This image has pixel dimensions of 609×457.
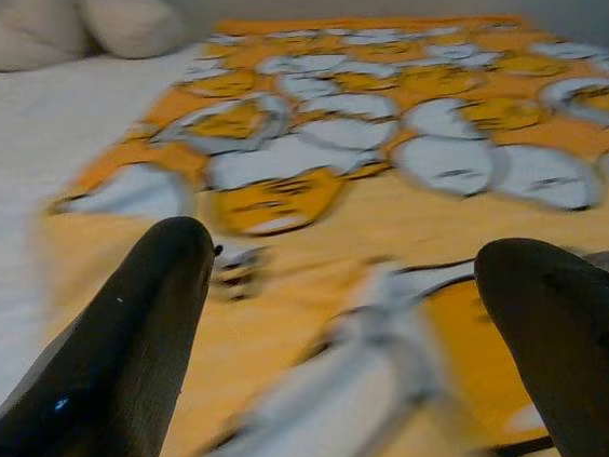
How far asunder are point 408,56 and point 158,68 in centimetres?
49.9

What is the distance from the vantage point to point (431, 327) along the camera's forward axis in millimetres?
273

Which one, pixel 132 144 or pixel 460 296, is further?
pixel 132 144

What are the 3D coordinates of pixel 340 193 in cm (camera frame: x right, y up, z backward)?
(3.5, 3.3, -42.1)

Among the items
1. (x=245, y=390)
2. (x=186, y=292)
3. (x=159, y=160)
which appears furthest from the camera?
(x=159, y=160)

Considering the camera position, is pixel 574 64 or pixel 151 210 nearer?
pixel 151 210

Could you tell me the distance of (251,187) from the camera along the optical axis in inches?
17.42

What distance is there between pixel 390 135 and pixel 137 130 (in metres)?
0.34

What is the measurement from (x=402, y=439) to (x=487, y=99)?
56.2 centimetres

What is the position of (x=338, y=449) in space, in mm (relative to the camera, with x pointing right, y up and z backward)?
(14, -91, -182)

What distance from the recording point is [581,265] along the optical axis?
0.259ft

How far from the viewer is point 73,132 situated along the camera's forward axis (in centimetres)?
62.7

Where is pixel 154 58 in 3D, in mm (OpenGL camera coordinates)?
(-330, 373, -960)

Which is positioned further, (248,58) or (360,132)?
(248,58)

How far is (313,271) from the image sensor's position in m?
0.30

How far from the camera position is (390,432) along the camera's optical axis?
0.18 meters

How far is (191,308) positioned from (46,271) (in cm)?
31.2

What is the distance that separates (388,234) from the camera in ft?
1.18

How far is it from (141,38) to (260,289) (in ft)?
2.84

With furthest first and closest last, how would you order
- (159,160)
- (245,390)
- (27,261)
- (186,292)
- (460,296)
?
1. (159,160)
2. (27,261)
3. (460,296)
4. (245,390)
5. (186,292)

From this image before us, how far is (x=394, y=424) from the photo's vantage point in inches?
7.34

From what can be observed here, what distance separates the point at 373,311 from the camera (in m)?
0.24

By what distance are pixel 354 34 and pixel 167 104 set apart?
0.52 m
